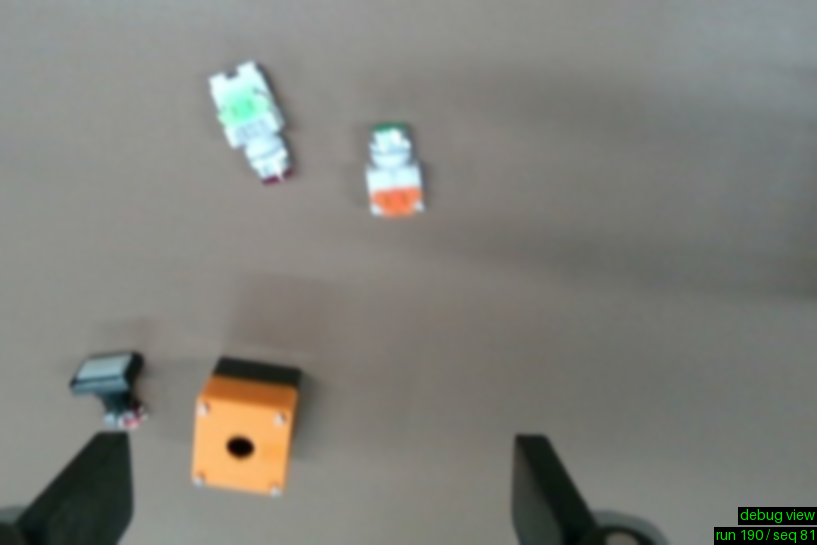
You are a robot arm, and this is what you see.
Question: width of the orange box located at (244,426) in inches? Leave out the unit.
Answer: 3.0

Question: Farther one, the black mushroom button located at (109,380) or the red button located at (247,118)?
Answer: black mushroom button

